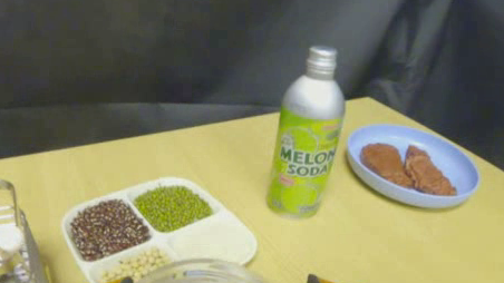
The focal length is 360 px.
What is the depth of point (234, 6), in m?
0.608
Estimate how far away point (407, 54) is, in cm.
83.9
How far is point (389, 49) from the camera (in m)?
0.803
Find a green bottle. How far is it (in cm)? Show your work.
Location: (313, 101)
Opposite edges: (279, 126), (339, 136)
Size in the image = √((339 − 279)² + (136 − 126)²) = 61 px
Real size ≈ 5.5 cm
Depth = focal length × real size / size in the image = 360 × 5.5 / 61 = 32.5 cm
